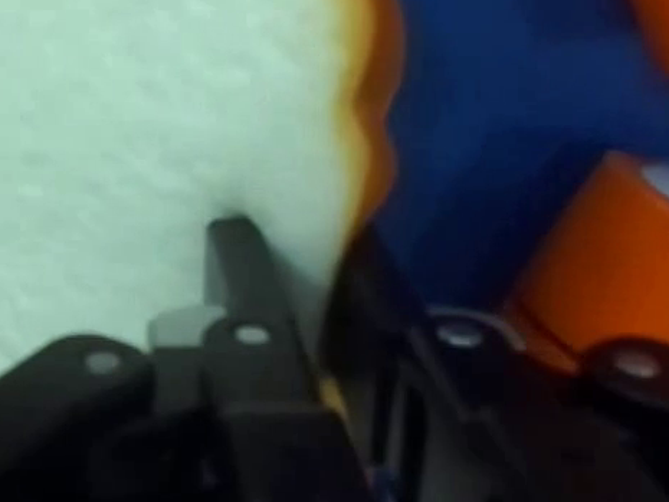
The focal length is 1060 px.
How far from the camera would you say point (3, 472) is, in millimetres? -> Maybe 98 millimetres.
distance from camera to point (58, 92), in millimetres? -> Point (58, 92) sits about 168 millimetres away.
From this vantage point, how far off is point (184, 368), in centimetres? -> Roughly 12.9 centimetres.
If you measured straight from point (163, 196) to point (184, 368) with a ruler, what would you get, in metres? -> Roughly 0.048 metres in a straight line.
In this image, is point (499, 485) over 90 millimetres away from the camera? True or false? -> True
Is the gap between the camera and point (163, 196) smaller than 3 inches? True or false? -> False
